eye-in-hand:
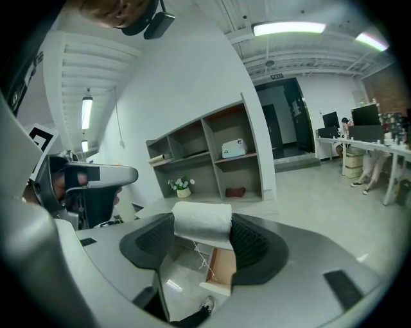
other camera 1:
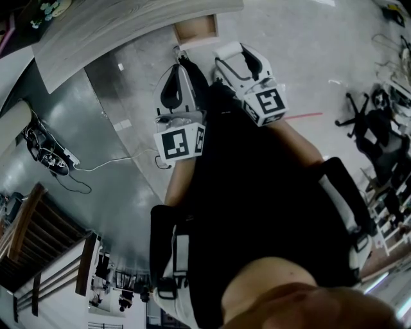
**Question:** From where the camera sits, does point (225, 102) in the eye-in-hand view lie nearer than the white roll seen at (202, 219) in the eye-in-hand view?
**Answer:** Nope

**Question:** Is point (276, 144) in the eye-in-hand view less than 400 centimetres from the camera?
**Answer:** Yep

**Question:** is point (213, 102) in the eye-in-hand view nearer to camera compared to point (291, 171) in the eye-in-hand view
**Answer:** Yep

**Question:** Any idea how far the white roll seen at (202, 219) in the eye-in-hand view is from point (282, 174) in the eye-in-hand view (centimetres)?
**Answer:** 296.4

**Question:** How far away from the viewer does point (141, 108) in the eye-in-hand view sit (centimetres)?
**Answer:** 91.3

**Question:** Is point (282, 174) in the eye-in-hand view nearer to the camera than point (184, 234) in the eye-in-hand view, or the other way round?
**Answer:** point (184, 234) in the eye-in-hand view

